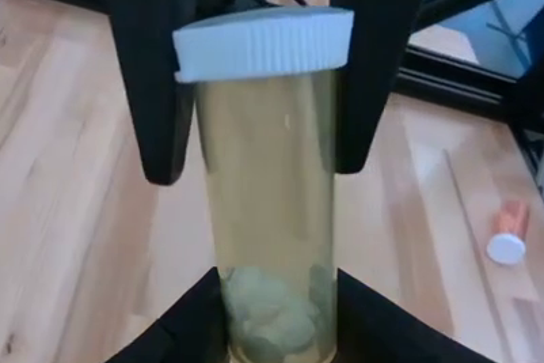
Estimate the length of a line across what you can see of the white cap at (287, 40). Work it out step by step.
Actual size: about 2.5 cm
Opposite edges: (176, 51), (351, 35)
Apparent size = sqrt((351 - 176)^2 + (51 - 35)^2) = 176 px
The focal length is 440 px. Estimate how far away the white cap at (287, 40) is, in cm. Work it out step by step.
Distance from the camera = focal length * actual size / apparent size = 440 * 2.5 / 176 = 6.2 cm
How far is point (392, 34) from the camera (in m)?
0.065
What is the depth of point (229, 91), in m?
0.064
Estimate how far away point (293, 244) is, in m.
0.076
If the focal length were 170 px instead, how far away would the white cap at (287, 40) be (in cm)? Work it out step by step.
Distance from the camera = focal length * actual size / apparent size = 170 * 2.5 / 176 = 2.4 cm
